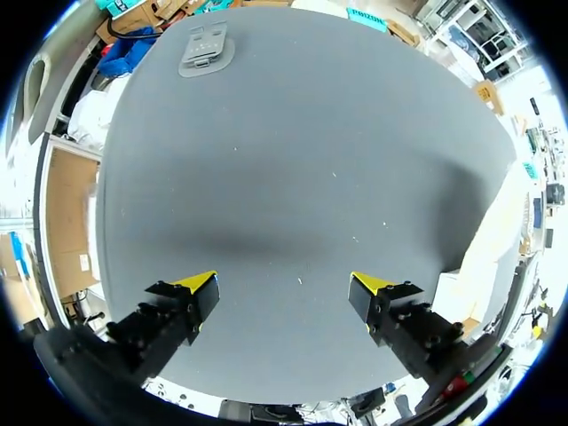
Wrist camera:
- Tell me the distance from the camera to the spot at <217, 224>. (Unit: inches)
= 7.1
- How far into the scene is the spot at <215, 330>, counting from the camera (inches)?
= 6.9
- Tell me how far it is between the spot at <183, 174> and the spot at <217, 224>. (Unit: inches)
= 2.6
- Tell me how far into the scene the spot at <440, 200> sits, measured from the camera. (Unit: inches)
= 7.8
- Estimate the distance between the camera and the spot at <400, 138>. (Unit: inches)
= 7.7
